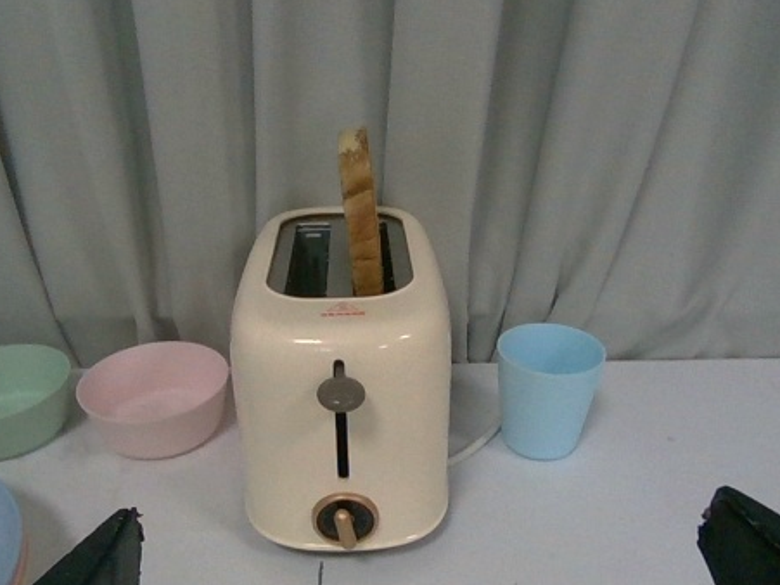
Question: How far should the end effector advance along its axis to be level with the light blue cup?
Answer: The light blue cup is 32.7 centimeters ahead.

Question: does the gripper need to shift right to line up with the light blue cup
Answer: yes

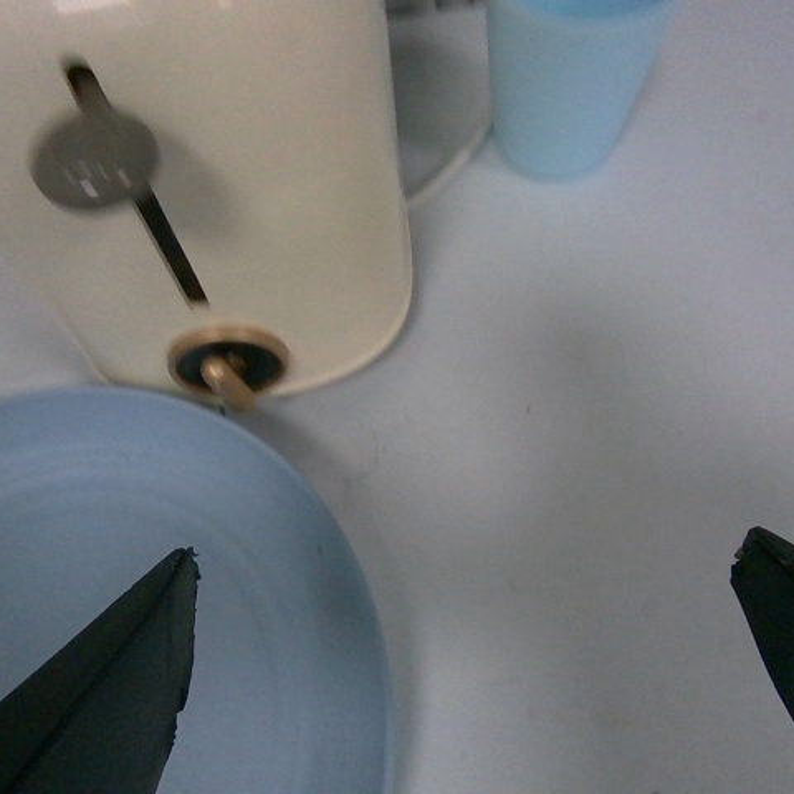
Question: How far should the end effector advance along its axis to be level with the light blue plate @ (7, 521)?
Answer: The light blue plate is 12.0 centimeters ahead.

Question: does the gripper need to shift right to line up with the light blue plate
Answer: no

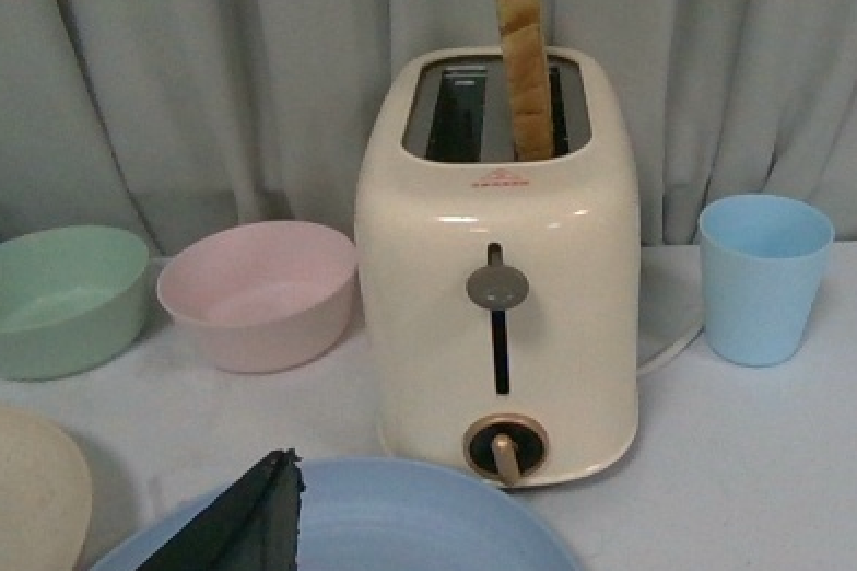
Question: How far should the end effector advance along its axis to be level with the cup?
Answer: The cup is 33.6 centimeters ahead.

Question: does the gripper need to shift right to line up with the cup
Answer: yes

